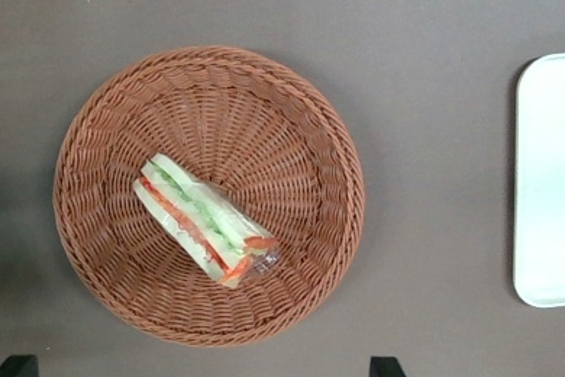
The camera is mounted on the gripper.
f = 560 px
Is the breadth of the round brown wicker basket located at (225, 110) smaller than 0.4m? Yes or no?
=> Yes.
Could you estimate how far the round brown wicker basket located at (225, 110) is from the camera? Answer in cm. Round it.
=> 55cm.
